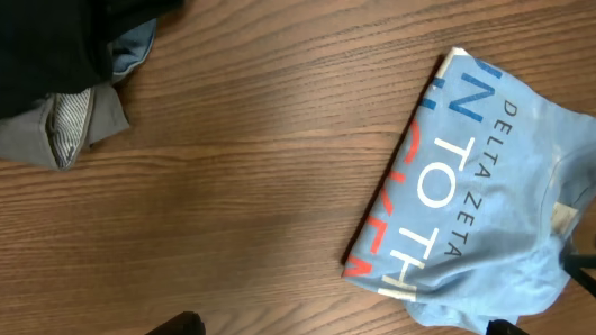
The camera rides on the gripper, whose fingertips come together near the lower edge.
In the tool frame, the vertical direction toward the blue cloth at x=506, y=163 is down.
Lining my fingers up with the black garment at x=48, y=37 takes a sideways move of 14.3 centimetres left.
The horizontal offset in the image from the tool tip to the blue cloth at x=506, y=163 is 15.3 centimetres right.
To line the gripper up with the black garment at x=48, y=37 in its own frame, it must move 6.7 centimetres up.
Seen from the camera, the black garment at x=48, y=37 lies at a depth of 17.5 centimetres.
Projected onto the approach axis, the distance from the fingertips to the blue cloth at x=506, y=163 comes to 25.9 centimetres.
